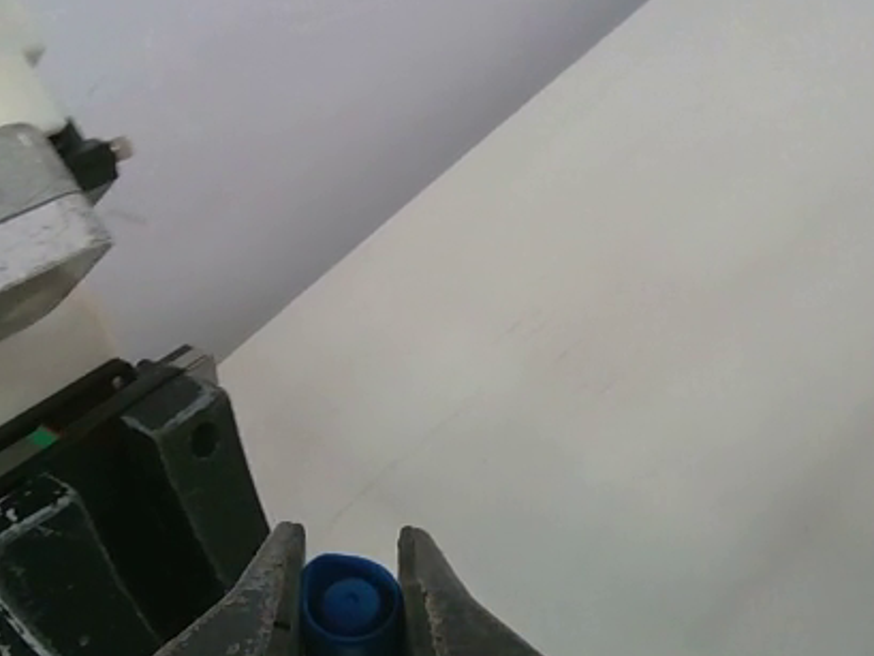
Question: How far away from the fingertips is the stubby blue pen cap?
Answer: approx. 2.7 cm

